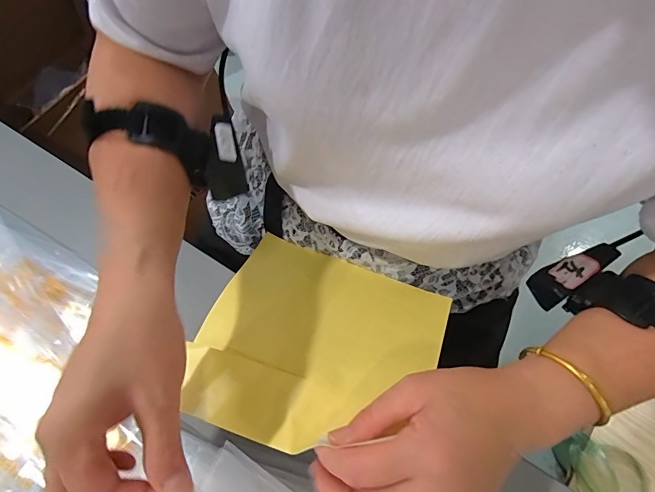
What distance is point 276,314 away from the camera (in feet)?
1.094

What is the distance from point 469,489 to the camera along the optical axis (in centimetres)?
20.8

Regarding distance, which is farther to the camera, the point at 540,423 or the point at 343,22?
the point at 540,423

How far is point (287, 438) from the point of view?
0.824 feet

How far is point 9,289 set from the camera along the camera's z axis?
1.242 feet

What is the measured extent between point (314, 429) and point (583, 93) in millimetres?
245

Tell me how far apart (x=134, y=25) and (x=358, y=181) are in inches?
7.47

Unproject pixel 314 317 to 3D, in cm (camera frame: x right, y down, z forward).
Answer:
(-1.2, 6.1, 32.9)

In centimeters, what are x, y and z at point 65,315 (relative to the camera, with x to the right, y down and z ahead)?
(-24.5, 6.5, 35.7)

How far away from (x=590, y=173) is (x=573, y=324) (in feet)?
0.463

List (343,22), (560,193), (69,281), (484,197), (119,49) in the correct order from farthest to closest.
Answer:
(69,281) → (119,49) → (484,197) → (560,193) → (343,22)

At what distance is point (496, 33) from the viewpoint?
16.3 centimetres

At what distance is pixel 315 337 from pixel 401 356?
0.230ft

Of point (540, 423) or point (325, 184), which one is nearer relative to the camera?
point (540, 423)

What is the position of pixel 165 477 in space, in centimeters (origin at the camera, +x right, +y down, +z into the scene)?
(-8.7, 12.4, 20.4)

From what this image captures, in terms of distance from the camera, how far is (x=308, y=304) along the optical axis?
0.340 m

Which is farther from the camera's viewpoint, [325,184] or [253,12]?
[325,184]

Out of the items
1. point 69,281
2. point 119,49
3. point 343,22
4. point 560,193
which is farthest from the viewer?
point 69,281

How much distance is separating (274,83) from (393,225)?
13.2 centimetres

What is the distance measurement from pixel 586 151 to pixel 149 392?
0.256m

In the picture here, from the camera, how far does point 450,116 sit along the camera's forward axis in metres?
0.210

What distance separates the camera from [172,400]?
20.8 cm

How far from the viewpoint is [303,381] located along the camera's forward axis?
0.280 meters
